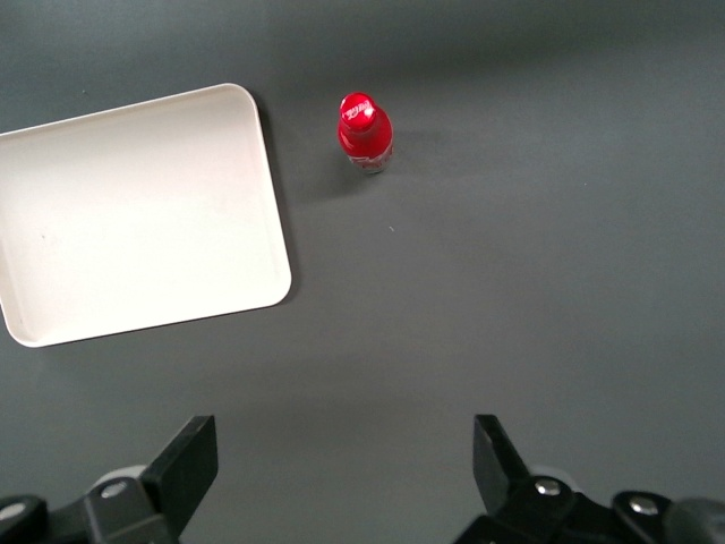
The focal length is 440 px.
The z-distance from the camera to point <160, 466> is 11.0 cm.
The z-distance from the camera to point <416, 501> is 55.5 cm.
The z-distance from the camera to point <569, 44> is 49.0 cm.
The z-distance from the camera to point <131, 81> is 52.4 cm.
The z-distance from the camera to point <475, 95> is 50.1 cm.
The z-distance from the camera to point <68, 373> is 56.7 cm.
